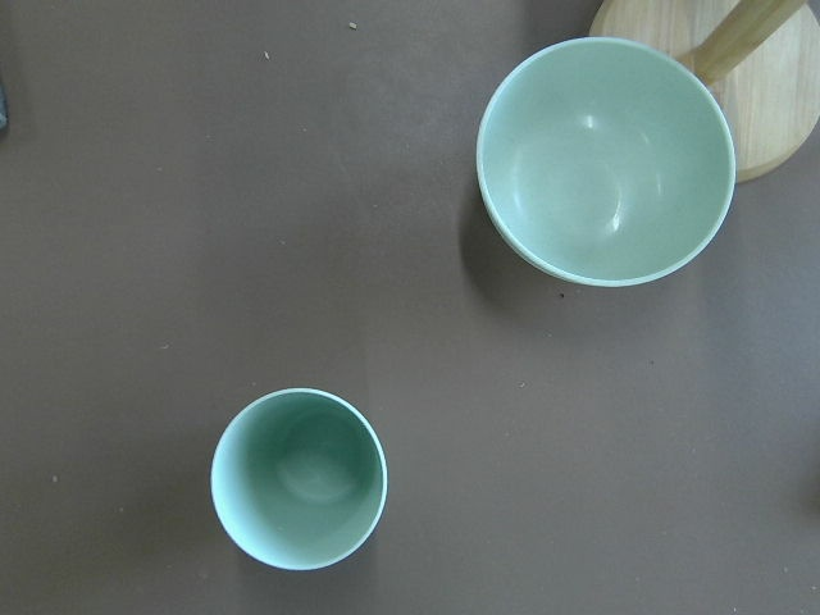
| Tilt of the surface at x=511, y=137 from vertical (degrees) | 31 |
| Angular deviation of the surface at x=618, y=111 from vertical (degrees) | 35 |
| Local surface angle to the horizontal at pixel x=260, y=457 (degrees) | 83 |
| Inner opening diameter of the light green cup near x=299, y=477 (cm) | 7 |
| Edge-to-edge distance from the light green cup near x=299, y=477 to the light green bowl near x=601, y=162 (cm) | 12 |
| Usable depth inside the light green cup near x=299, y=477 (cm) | 8 |
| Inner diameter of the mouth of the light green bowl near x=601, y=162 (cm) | 13 |
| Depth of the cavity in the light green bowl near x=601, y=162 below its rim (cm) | 5 |
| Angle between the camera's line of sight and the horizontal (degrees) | 83 |
